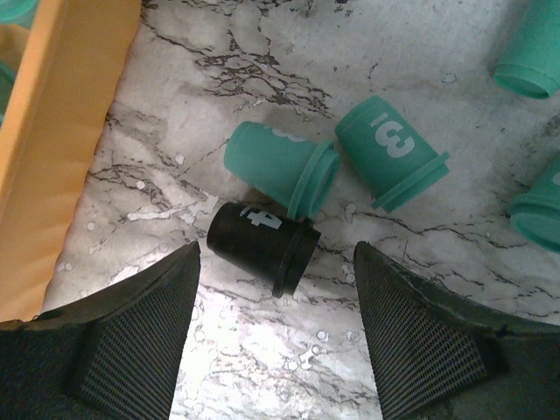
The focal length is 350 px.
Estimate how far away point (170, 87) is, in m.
0.16
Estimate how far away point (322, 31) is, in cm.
15.7
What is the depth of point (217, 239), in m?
0.14
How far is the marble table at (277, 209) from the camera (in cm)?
17.1
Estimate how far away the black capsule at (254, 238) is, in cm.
14.8
